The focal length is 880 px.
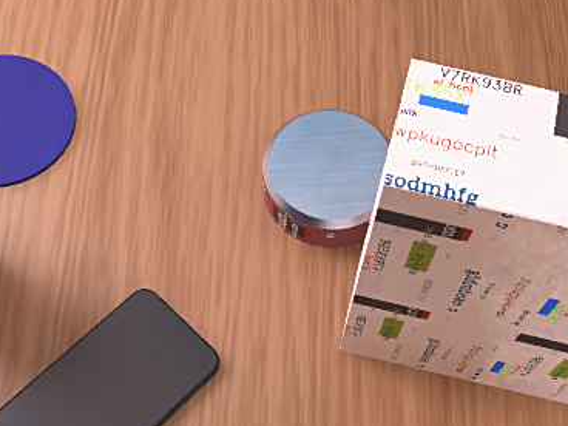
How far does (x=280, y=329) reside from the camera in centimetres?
53.2

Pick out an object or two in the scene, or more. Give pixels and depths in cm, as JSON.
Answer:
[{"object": "phone", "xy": [85, 415], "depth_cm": 49.8}, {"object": "box", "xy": [554, 236], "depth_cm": 34.2}]

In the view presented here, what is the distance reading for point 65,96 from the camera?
0.597 m

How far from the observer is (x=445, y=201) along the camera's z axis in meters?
0.339

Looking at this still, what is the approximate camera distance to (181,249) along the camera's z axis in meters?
0.554

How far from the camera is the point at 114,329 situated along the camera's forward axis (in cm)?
52.1

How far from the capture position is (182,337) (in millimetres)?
520

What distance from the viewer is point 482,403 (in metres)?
0.514

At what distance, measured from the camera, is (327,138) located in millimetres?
552
